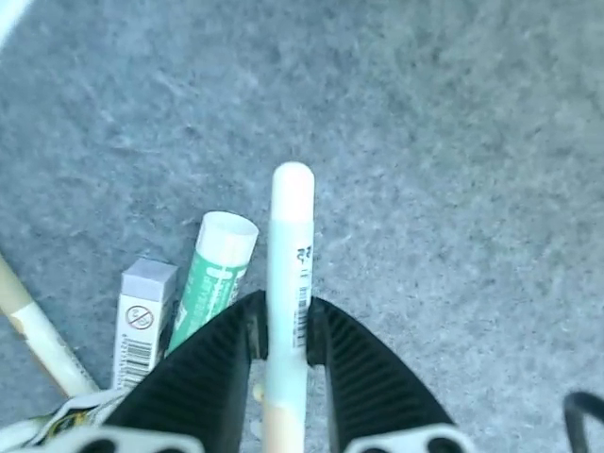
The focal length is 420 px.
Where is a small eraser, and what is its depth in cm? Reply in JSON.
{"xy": [141, 318], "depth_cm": 15.7}
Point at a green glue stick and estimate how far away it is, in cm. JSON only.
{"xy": [214, 273], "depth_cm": 14.8}
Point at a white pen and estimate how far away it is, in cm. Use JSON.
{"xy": [288, 255], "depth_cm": 11.8}
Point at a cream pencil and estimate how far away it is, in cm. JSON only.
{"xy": [34, 341], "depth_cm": 16.7}
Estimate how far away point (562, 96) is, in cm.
14.8
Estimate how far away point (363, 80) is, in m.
0.145
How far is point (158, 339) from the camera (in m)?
0.161
